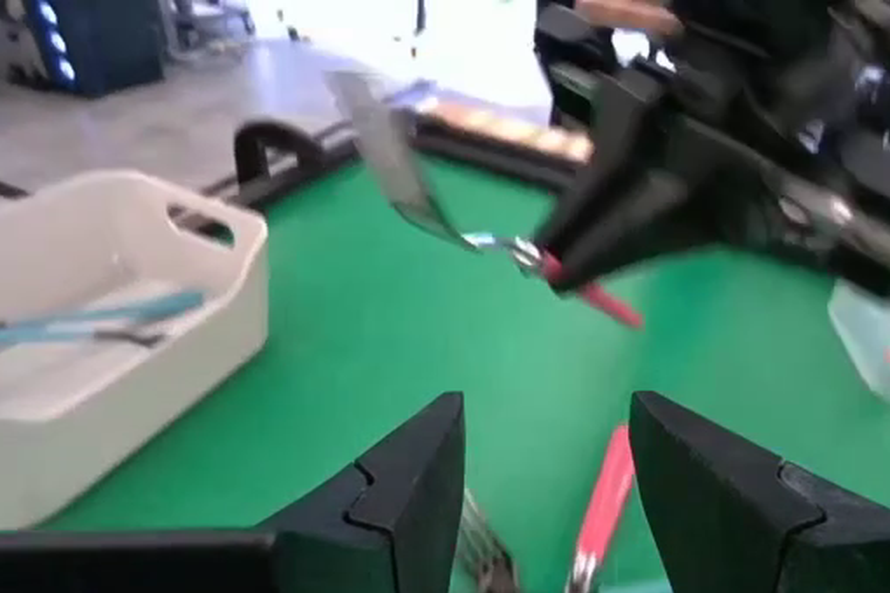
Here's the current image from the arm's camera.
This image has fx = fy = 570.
1. Work out how much the end effector should move sideways and vertically to point at the pink handle at (x=618, y=470).
A) right by 56 mm / down by 130 mm
B) right by 56 mm / up by 130 mm
C) left by 56 mm / up by 130 mm
D) left by 56 mm / down by 130 mm
A
2. how far from the white bin at (x=32, y=384) are the gripper tips right now
A) 346 mm
B) 115 mm
C) 199 mm
D) 66 mm
A
3. How far must I push the gripper forward so the fingertips line up with the pink handle at (x=618, y=470)?
A) 170 mm
B) 114 mm
A
